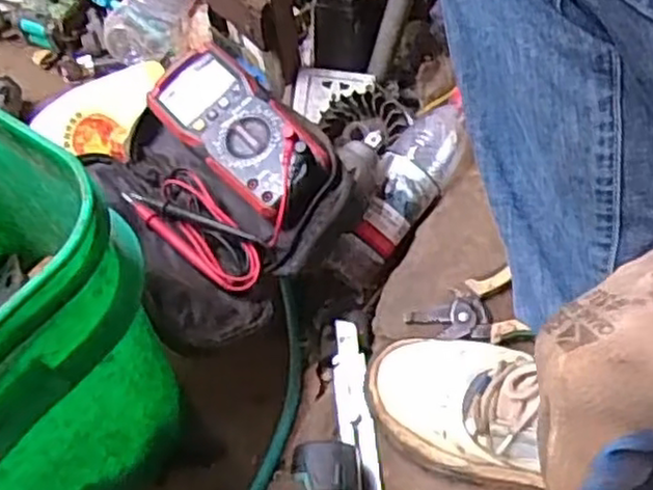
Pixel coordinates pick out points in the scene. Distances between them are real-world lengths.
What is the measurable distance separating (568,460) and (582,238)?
0.698ft

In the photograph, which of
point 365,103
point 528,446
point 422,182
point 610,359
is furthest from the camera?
point 365,103

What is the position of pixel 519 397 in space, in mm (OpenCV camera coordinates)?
(132, 104, 498)

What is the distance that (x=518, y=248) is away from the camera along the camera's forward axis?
426 millimetres

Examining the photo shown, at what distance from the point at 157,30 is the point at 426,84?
31.8 centimetres

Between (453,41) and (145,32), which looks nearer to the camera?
(453,41)

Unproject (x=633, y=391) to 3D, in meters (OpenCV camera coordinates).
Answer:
(0.087, 0.041, 0.204)

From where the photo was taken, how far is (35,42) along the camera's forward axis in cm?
95.2

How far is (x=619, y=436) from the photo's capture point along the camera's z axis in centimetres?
20.7

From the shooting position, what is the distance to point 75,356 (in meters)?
0.44

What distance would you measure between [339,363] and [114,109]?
376 mm

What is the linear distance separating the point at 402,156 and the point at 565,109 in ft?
1.14

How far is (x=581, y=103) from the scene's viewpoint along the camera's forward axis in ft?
1.16

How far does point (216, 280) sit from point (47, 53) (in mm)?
481

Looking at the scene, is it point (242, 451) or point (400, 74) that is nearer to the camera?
point (242, 451)

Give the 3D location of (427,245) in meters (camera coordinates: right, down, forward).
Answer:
(0.096, 0.000, 0.697)

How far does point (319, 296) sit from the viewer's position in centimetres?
74.3

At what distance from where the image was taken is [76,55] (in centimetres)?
93.4

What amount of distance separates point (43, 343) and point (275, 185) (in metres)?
0.26

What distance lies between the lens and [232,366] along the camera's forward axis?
696mm

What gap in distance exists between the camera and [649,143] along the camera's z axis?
362mm

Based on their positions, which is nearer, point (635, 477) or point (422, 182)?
point (635, 477)

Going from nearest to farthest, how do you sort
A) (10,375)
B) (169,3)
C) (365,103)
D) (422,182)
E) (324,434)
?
(10,375) < (324,434) < (422,182) < (365,103) < (169,3)
